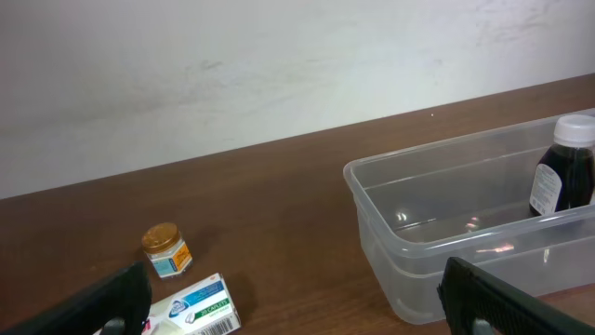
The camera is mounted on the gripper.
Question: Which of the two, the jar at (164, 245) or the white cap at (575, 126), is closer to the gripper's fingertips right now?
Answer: jar

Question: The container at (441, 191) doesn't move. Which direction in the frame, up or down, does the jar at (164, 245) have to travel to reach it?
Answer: up

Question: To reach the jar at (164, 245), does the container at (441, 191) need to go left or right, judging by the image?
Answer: left

